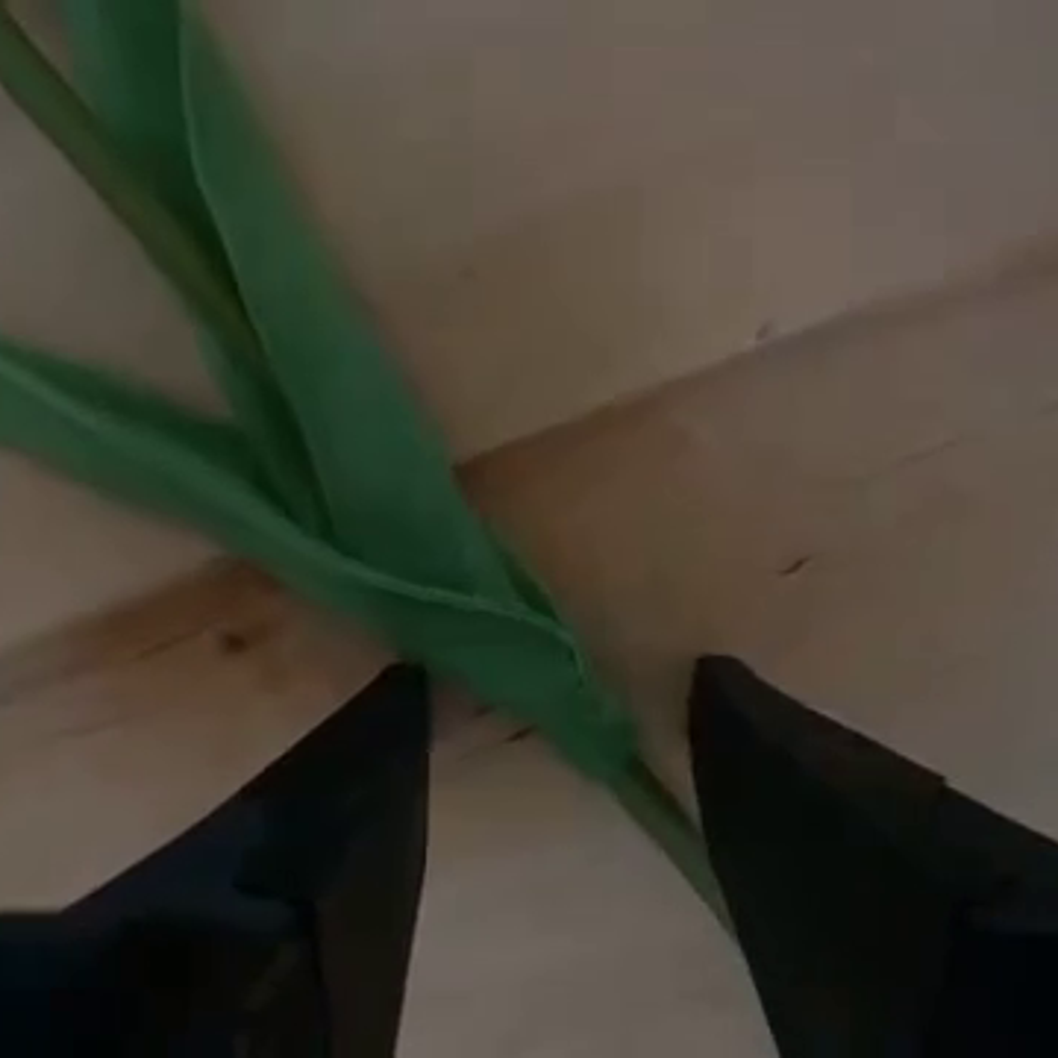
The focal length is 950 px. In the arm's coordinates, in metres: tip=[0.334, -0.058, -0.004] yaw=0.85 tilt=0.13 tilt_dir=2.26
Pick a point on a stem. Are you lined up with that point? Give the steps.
Stem: at (533, 653)
Spot straight below the gripper: (567, 703)
Error right in the picture ≈ -0.005 m
Error up in the picture ≈ 0.007 m
Picture right, in the arm's axes = (cos(yaw), sin(yaw)) = (cos(0.85), sin(0.85)) = (0.660, 0.751)
Picture up, in the arm's axes = (-sin(yaw), cos(yaw)) = (-0.751, 0.660)
Move = error right × picture right + error up × picture up = -0.005 × (0.660, 0.751) + 0.007 × (-0.751, 0.660) = (-0.009, 0.001) m
Goal = tip + move = (0.334, -0.058) + (-0.009, 0.001) = (0.325, -0.057) m
Length of the move = √((-0.009)² + 0.001²) = 0.009 m
Lined up (within 0.02 m)? 0.009 < 0.02, so yes
